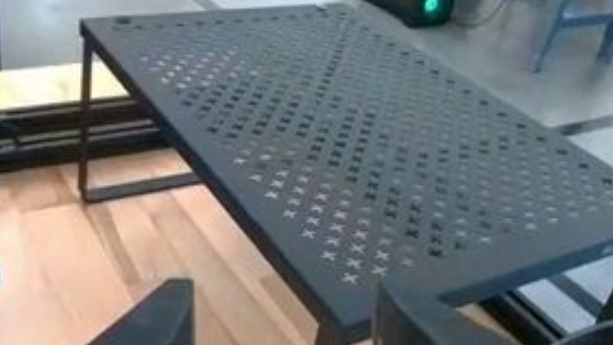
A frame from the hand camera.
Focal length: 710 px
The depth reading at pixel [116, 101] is 668 mm.
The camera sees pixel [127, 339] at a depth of 79 mm.
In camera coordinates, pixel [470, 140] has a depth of 430 mm.
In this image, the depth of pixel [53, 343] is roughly 431 mm.
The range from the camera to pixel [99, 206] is 560 mm.
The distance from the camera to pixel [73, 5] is 2940 mm.
